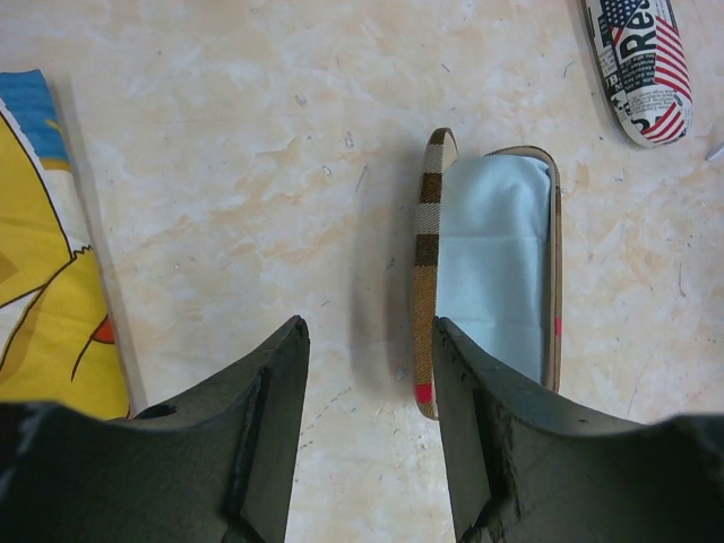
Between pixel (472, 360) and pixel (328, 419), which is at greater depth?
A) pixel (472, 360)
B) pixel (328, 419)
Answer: B
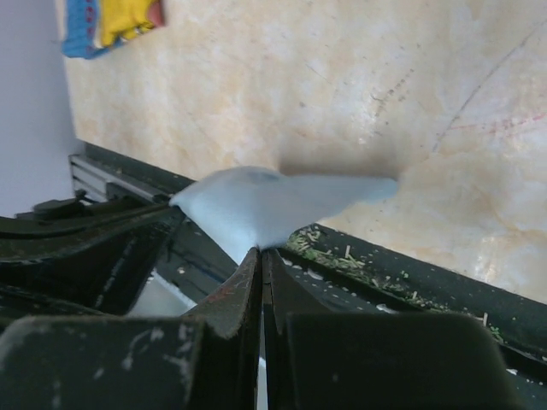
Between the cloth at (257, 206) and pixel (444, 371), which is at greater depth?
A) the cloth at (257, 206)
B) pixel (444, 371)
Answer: A
